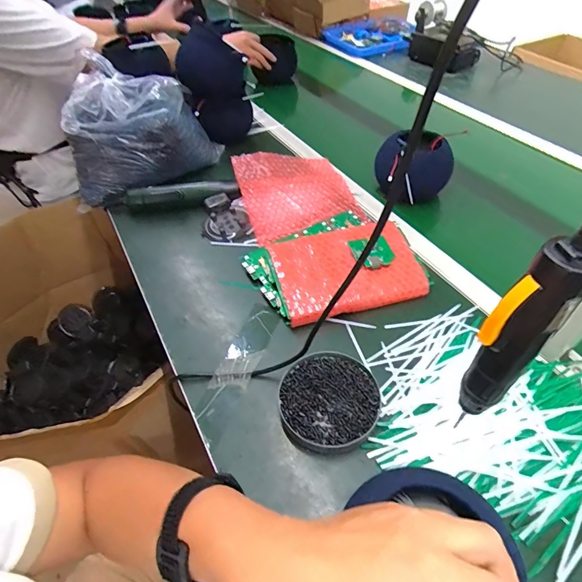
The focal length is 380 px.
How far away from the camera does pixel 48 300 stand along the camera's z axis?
109.8 centimetres

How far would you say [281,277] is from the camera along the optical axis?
0.530 m

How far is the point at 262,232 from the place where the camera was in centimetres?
64.4

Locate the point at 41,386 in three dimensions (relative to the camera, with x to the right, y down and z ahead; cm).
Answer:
(-66.5, 25.4, 102.4)

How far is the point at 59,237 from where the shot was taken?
40.50 inches

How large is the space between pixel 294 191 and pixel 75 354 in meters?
0.820

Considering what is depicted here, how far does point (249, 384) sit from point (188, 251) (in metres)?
0.292

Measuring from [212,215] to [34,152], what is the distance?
829 mm

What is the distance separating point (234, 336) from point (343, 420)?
0.185 metres

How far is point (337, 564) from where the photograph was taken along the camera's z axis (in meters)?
0.205

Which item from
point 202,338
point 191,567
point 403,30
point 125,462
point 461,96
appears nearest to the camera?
point 191,567

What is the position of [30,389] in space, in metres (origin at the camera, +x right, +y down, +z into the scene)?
(-0.684, 0.260, 1.009)

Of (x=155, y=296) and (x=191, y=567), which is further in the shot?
(x=155, y=296)

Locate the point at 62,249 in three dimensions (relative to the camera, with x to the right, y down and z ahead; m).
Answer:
(-0.623, -0.114, 1.047)

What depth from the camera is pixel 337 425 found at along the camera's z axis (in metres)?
0.417

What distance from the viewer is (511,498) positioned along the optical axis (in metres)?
0.367

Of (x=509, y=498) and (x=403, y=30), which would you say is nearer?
(x=509, y=498)

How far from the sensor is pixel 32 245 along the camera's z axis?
1.007 metres

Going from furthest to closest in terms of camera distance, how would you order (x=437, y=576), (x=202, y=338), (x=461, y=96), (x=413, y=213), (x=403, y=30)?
(x=403, y=30) > (x=461, y=96) > (x=413, y=213) > (x=202, y=338) > (x=437, y=576)

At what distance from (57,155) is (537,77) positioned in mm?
1453

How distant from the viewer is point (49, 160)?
1.128 m

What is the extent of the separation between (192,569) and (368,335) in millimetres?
326

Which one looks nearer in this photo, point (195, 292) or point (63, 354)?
point (195, 292)
